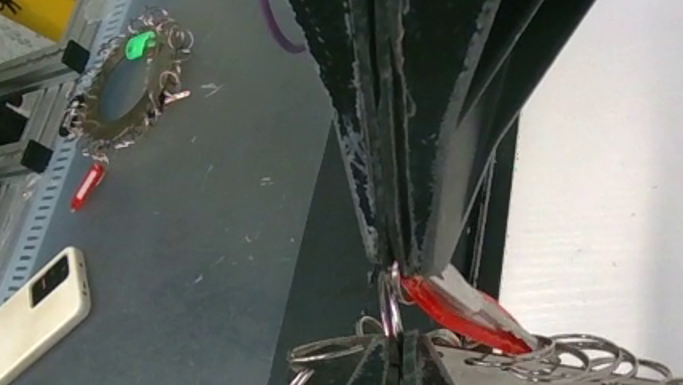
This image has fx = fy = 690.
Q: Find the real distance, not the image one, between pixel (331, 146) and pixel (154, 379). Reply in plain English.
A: Between pixel (331, 146) and pixel (154, 379), the distance is 8.5 inches.
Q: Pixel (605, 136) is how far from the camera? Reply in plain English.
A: From the lens, pixel (605, 136) is about 15.1 inches away.
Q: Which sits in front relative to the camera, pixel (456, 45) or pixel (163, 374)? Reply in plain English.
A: Of pixel (456, 45) and pixel (163, 374), the camera is closer to pixel (456, 45).
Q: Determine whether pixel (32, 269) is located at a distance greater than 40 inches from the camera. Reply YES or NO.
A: NO
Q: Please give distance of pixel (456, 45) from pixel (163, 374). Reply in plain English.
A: The actual distance between pixel (456, 45) and pixel (163, 374) is close to 18.2 inches.
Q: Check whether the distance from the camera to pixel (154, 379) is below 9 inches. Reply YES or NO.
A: NO
